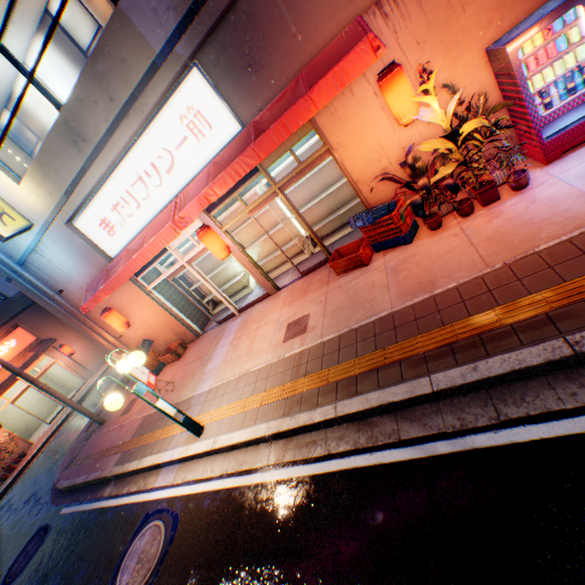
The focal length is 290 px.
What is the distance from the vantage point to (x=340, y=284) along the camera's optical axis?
6.79 metres

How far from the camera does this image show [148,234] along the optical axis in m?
7.70

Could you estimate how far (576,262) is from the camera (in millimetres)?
3465

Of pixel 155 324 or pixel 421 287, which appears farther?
pixel 155 324

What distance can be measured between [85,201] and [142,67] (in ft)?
13.7

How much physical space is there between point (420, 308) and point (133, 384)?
1179 centimetres

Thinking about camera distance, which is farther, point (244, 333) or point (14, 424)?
point (14, 424)

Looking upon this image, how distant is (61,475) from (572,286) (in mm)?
13944

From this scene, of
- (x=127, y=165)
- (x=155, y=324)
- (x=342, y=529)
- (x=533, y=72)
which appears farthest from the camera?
(x=155, y=324)

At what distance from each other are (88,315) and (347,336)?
10477 millimetres

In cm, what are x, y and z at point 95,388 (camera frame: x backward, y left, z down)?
(-1758, 1184, 574)

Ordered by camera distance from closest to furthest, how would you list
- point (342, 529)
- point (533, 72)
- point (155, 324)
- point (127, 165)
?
point (342, 529)
point (533, 72)
point (127, 165)
point (155, 324)

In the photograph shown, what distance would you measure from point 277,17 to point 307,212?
15.1 ft

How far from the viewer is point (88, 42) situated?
22.2 ft

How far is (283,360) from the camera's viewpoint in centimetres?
602

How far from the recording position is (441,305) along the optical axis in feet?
14.3

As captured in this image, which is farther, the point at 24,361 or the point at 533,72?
the point at 24,361

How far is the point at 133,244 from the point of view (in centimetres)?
835

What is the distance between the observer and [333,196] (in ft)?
28.6

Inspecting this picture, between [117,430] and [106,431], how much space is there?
1.02m

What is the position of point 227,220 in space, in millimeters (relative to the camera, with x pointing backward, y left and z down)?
(-9789, 2187, -2401)

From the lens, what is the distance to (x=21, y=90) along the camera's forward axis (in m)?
7.63

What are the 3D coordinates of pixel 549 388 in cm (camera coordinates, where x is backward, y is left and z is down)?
(-291, -256, 96)
